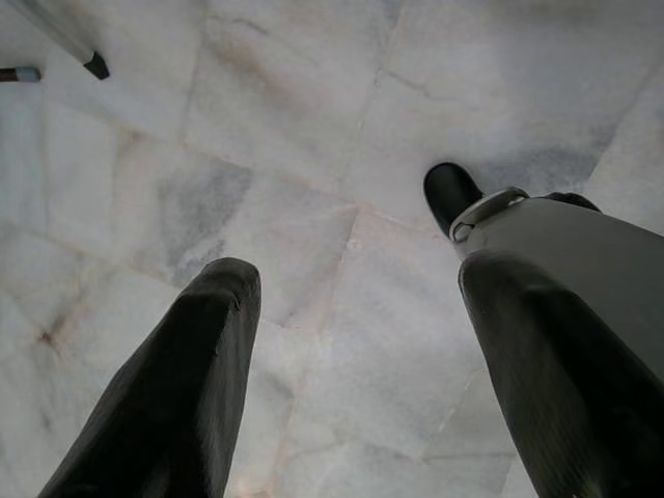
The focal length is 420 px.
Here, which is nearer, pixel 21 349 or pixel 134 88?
pixel 134 88

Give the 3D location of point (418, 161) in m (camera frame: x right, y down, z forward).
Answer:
(0.116, -0.121, 0.616)

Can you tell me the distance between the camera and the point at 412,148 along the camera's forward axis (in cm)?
61.3

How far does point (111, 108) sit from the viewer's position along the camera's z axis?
27.66 inches

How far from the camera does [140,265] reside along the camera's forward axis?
76.8cm

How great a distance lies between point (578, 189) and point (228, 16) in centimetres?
56.2

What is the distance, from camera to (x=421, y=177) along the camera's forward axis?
62.1 cm

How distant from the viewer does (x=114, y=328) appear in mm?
824

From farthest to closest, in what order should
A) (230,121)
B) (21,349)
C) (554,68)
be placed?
1. (21,349)
2. (230,121)
3. (554,68)

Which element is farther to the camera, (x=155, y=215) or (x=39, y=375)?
(x=39, y=375)

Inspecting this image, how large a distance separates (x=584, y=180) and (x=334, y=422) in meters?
0.56

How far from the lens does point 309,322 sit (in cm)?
71.9

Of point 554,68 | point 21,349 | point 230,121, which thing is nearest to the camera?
point 554,68

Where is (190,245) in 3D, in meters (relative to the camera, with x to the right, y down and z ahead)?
(-0.258, 0.001, 0.733)

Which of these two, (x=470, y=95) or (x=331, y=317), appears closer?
(x=470, y=95)

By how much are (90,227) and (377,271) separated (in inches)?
21.00

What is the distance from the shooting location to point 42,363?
0.90m

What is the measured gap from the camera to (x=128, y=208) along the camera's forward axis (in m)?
0.74

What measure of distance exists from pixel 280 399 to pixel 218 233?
1.056 ft

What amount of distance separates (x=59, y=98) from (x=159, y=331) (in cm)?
83.4

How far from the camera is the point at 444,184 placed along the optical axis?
23.52 inches

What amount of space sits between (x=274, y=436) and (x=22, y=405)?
608 millimetres

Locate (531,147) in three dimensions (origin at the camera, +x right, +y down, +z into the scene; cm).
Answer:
(26.5, -13.3, 58.2)
